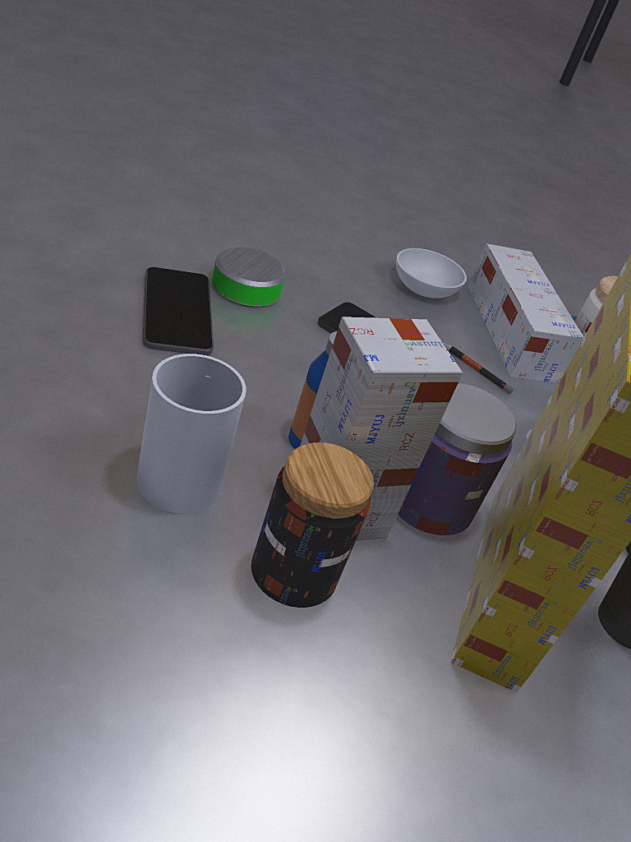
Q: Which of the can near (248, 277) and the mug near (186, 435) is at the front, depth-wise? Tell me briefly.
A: the mug
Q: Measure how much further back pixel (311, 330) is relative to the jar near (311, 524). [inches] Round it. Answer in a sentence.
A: It's 15 inches farther away.
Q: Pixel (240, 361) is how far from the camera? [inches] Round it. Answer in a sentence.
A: The depth is 34 inches.
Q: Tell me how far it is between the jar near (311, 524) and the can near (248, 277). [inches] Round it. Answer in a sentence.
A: It comes to 17 inches.
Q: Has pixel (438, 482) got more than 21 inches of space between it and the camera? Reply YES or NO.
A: YES
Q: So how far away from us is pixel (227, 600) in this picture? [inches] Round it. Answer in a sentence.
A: Pixel (227, 600) sits about 25 inches away.
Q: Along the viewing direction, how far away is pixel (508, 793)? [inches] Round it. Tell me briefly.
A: Looks like 22 inches.
